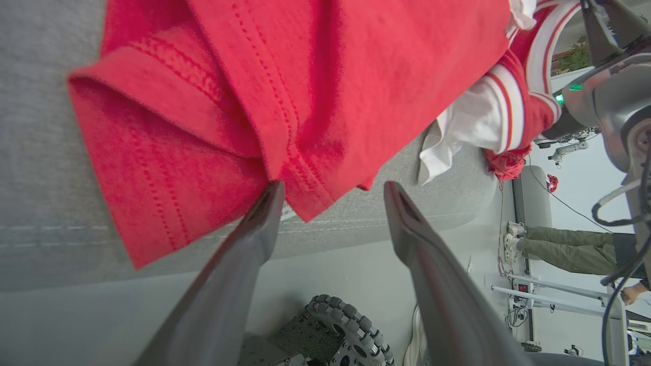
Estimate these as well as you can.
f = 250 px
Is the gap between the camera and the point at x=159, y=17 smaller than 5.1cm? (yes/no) No.
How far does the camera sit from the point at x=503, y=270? Roughly 238.2cm.
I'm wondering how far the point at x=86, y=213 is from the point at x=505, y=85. Roughly 23.5cm.
